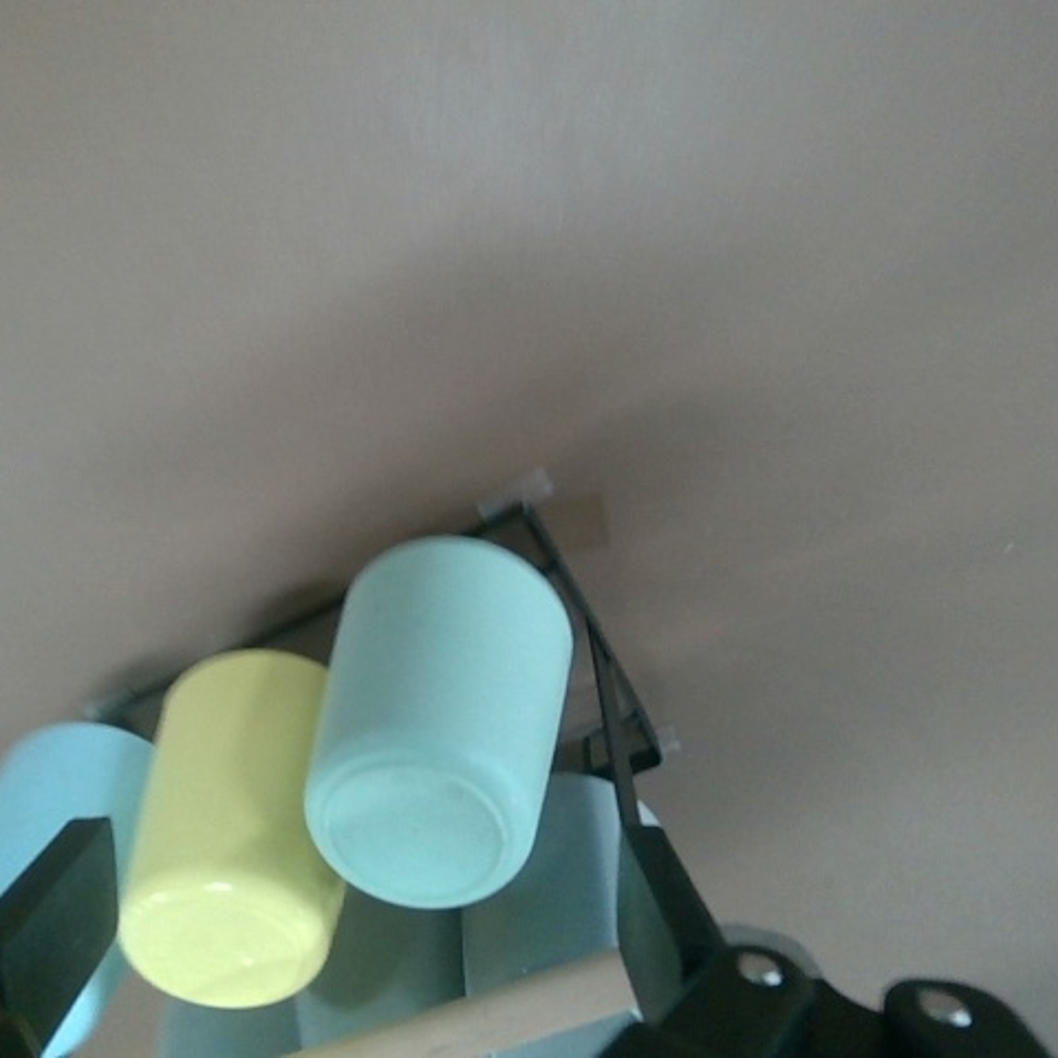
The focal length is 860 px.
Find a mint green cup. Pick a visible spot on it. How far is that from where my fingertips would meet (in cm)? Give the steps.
Where the fingertips would meet: pixel (374, 843), depth: about 16.4 cm
Mint green cup: pixel (441, 726), depth: about 20.5 cm
Ahead = object depth - fingertip depth = 20.5 - 16.4 = 4.1 cm
Right of the fingertips: about 1.3 cm
Down from the fingertips: about -1.3 cm
Distance = sqrt(ahead^2 + right^2 + down^2) = sqrt(4.1^2 + 1.3^2 + (-1.3)^2) = 4.5 cm
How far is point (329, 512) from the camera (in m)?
0.35
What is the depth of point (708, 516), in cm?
34.1
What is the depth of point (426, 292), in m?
0.32
